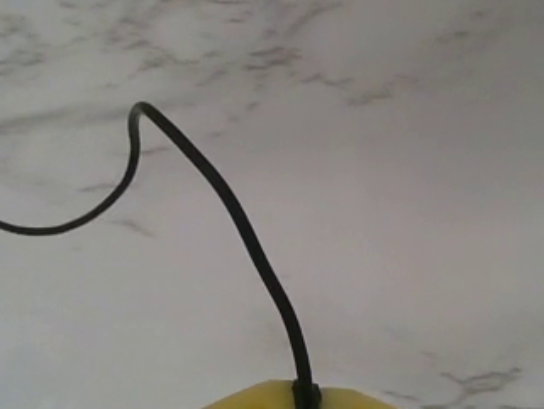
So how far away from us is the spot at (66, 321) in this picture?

19.4 cm

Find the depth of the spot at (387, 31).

15.5 cm

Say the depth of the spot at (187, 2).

17.1 cm

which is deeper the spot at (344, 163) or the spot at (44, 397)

the spot at (44, 397)

